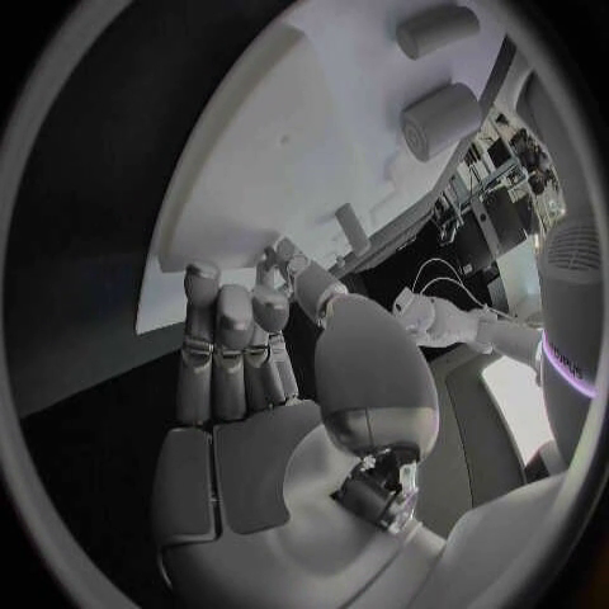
1. Taking the spot at pixel <242, 225> as the closer one, how much farther is the spot at pixel <432, 173>? Answer in a sentence.
My estimate is 0.096 m.
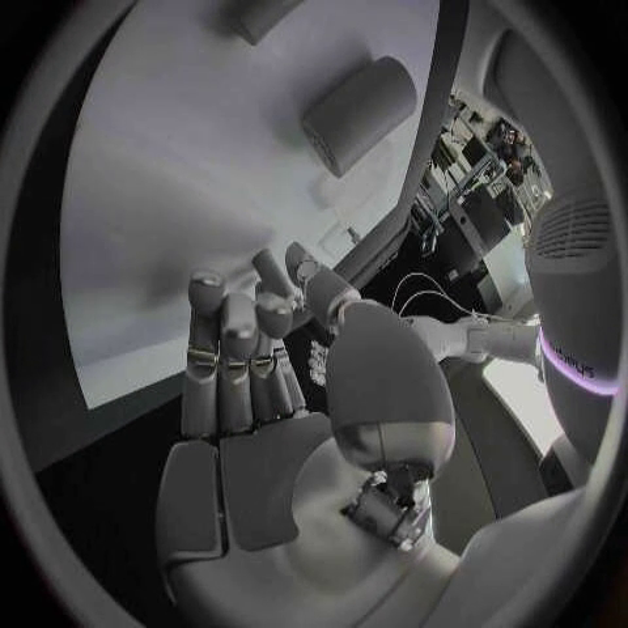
2. Taking the spot at pixel <275, 281> as the closer one, how much farther is the spot at pixel <448, 238>? Answer in a sentence.
My estimate is 0.801 m.
